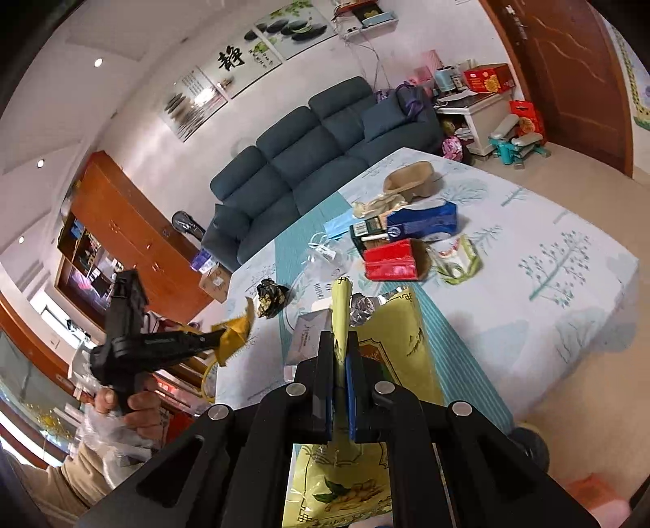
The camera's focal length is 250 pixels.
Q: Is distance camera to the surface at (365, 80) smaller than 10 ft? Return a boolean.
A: true
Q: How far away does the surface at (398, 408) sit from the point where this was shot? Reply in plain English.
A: Depth: 0.2 ft.
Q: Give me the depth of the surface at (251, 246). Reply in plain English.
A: It's roughly 6.5 ft from the lens.
